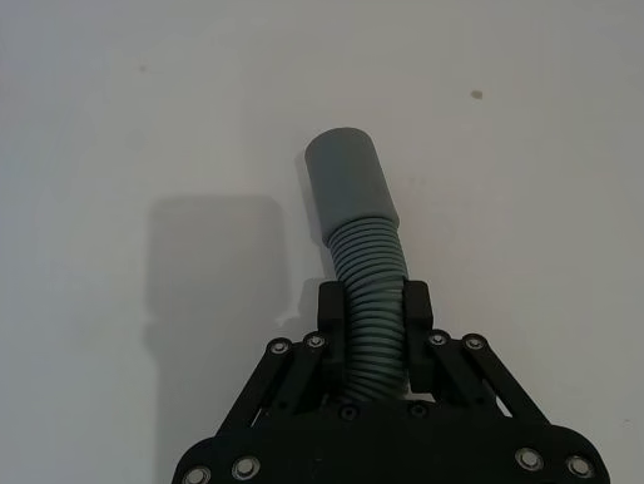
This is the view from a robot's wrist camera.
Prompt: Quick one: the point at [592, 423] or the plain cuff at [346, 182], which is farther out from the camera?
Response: plain cuff at [346, 182]

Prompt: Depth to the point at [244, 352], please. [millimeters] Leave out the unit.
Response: 159

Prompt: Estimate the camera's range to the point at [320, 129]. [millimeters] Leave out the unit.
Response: 211

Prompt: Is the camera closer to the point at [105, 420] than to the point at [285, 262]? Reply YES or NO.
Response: YES.

